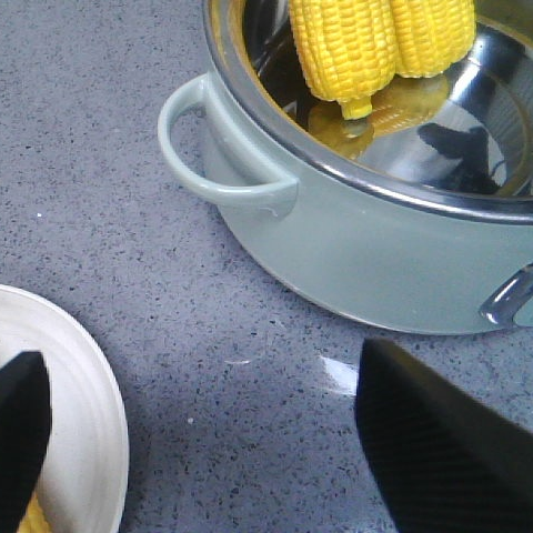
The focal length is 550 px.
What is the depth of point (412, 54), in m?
0.30
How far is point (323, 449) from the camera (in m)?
0.29
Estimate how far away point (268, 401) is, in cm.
29.9
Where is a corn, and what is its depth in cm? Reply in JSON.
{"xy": [344, 38], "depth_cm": 27.9}
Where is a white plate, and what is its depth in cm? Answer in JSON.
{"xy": [4, 321], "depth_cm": 31.7}
